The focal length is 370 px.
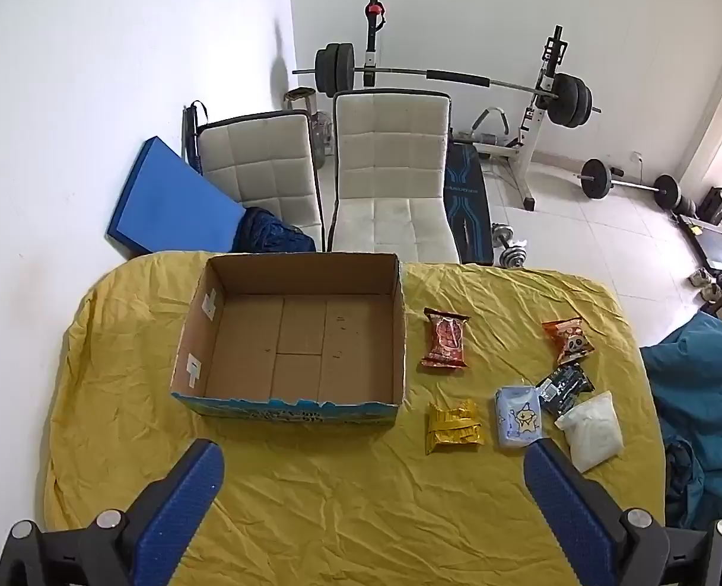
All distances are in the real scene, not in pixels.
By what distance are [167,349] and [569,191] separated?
2.433 m

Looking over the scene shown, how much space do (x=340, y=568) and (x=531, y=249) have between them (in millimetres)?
1727

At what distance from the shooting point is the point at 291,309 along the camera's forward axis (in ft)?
2.081

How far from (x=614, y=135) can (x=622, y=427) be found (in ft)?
7.823

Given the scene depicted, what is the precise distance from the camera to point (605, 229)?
6.130ft

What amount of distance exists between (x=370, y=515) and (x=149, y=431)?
14.83 inches

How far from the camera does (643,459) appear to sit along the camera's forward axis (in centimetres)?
43.8

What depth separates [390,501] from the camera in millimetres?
446

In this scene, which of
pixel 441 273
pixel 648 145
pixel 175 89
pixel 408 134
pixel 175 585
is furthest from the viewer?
pixel 648 145

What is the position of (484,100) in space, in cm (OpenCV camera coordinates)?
(73.3, -119.9, 191.6)

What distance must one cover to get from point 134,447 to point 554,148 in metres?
2.704

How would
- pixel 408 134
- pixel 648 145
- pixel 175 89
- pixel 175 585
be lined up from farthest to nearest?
pixel 648 145 > pixel 408 134 > pixel 175 89 > pixel 175 585

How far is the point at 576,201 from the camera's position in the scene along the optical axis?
2.015 metres

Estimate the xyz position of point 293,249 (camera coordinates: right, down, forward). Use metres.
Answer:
(-0.207, -0.134, 1.102)

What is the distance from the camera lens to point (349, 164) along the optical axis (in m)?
1.212

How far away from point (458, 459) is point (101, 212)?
0.860 meters

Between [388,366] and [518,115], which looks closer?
[388,366]

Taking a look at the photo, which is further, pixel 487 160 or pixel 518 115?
pixel 487 160

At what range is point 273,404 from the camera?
1.435ft

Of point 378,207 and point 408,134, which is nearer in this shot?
point 408,134

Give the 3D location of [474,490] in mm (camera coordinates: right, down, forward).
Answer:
(165, 282, 449)

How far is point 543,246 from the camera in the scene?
174.4 centimetres

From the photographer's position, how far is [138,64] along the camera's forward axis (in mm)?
651
